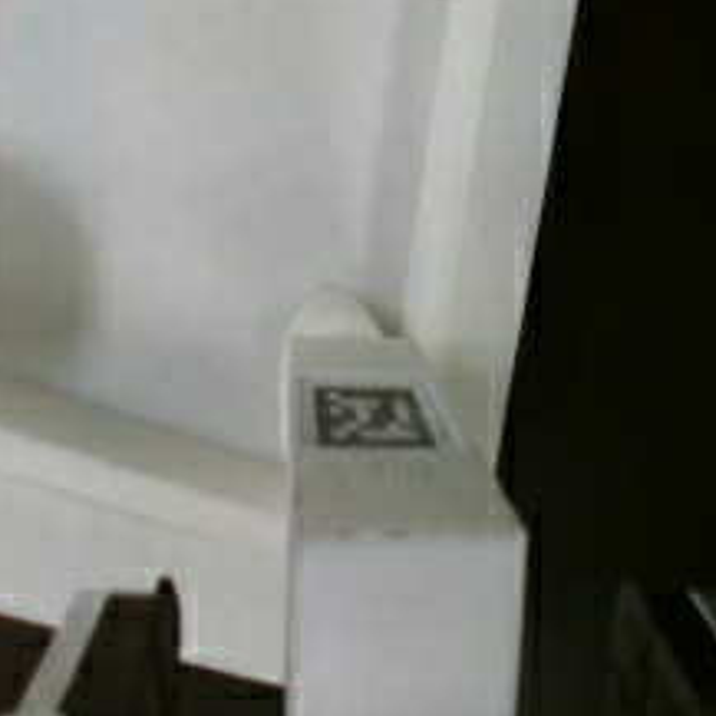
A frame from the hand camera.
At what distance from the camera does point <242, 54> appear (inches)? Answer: 5.9 in or so.
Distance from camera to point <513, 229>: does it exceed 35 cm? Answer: No
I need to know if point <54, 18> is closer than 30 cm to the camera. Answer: Yes
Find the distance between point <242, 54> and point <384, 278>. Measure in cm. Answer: My estimate is 5.6 cm.
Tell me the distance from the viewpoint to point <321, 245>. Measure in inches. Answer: 6.3 in, roughly.
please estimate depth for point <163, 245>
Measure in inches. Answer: Roughly 6.0 in.
